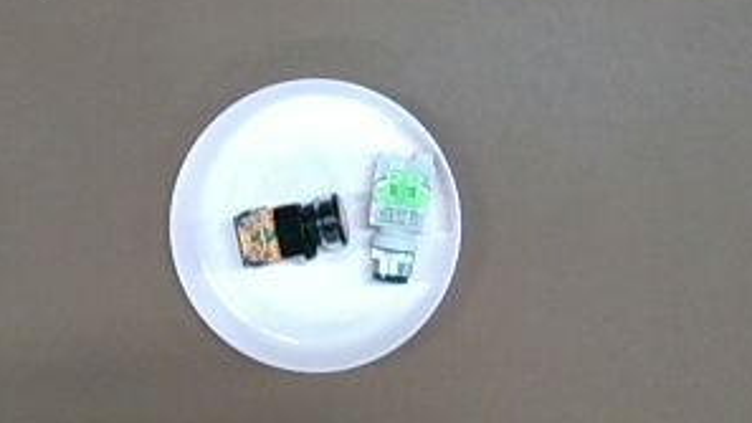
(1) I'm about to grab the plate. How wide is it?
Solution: 18.3cm
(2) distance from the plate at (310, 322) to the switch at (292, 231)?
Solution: 6.6cm
